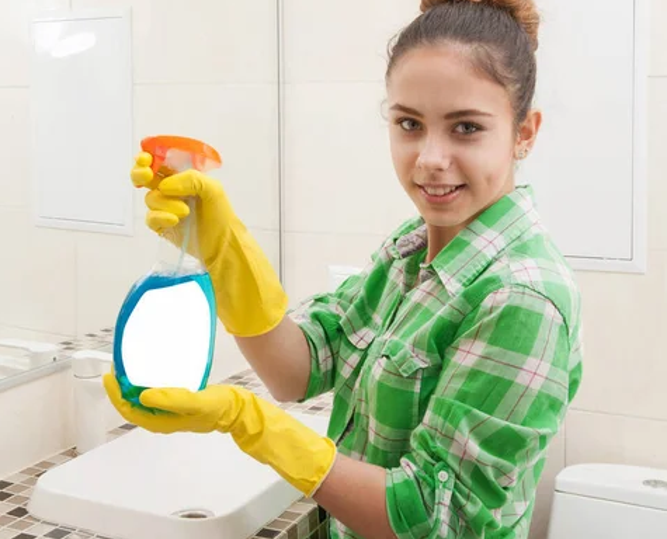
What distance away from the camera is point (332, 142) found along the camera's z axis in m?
1.97

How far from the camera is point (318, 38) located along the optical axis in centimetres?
196

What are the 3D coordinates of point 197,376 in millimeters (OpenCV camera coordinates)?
(-149, 118, 1004)

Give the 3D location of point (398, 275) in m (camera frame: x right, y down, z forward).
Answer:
(0.08, 0.01, 1.18)

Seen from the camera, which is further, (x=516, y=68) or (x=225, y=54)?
(x=225, y=54)

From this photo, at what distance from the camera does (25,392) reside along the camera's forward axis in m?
1.45

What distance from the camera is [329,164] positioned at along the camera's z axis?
1.99 metres

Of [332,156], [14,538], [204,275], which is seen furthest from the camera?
[332,156]

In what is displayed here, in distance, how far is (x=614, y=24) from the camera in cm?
166

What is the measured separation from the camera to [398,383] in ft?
3.40

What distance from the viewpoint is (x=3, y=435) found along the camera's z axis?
1.41 metres

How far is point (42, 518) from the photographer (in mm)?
1277

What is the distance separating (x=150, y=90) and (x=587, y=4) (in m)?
0.82

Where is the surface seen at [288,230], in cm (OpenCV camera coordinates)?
(-10, -9, 206)

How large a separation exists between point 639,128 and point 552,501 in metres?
0.73

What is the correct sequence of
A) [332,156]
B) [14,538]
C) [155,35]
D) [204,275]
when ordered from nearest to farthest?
[204,275] → [14,538] → [155,35] → [332,156]

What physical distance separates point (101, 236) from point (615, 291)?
96cm

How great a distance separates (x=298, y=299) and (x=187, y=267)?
105 centimetres

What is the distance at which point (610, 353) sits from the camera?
176 cm

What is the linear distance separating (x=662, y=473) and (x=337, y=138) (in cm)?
94

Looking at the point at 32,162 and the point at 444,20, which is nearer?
the point at 444,20

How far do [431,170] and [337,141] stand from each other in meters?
0.97

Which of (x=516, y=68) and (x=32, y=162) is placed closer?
(x=516, y=68)
